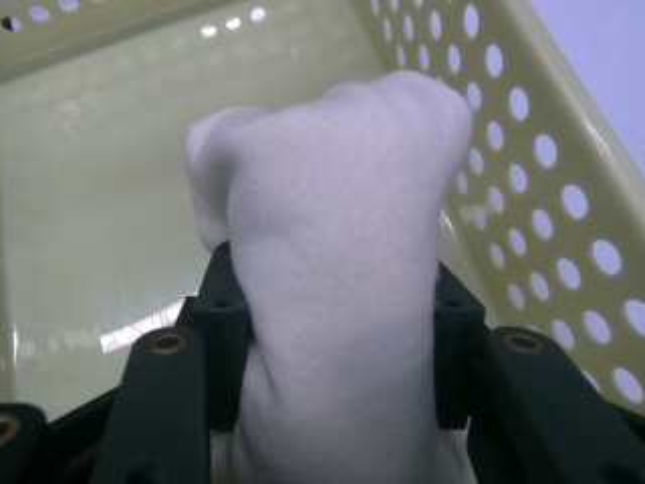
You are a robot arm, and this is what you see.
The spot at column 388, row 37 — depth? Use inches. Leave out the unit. 7.6
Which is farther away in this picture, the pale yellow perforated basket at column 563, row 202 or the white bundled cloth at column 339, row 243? pale yellow perforated basket
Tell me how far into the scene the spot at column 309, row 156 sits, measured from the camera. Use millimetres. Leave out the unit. 74
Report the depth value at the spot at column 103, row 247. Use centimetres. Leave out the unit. 18.5
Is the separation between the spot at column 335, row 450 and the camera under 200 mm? yes
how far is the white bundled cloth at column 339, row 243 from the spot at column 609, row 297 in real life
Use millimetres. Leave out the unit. 80
